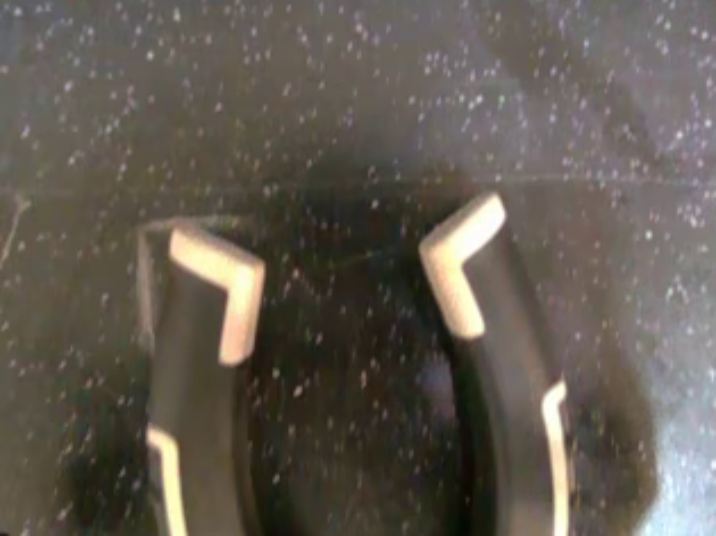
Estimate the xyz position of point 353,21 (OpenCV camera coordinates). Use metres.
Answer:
(-0.001, -0.035, 0.106)

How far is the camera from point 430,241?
0.097 meters

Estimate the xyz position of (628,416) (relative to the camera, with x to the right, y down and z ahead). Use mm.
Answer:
(42, 23, 113)

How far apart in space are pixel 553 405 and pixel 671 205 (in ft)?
0.125

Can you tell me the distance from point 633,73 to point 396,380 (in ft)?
0.188

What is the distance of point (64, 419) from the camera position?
106mm

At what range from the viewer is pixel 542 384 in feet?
0.313

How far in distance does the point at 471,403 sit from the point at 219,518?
3.7 centimetres

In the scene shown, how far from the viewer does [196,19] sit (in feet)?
0.343

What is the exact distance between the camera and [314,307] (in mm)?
108

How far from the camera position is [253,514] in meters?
0.098

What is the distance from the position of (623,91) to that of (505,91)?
0.059 feet

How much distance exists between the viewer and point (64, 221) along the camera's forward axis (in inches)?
4.11

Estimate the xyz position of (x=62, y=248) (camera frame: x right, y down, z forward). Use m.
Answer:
(-0.042, -0.003, 0.105)

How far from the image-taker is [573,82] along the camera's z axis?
0.358ft

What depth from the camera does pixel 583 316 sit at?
0.365 feet

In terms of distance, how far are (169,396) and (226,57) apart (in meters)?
0.048

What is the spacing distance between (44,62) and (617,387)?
96mm
